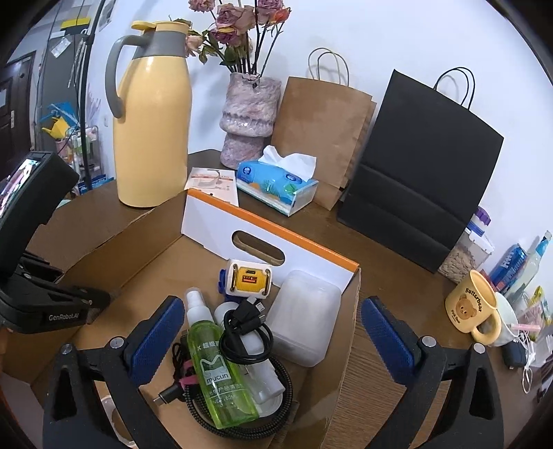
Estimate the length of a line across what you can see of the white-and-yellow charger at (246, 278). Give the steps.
True size ≈ 4.3 cm
Edge pixels: (224, 276), (272, 282)
Size in the image = √((272 − 224)² + (282 − 276)²) = 48 px
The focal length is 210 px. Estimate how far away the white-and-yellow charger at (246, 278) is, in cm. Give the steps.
Depth = focal length × true size / size in the image = 210 × 4.3 / 48 = 18.8 cm
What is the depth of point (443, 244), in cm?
32.0
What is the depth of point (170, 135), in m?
0.268
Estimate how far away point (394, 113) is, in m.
0.278
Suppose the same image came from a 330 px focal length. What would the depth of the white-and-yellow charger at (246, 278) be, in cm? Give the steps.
Depth = focal length × true size / size in the image = 330 × 4.3 / 48 = 29.6 cm
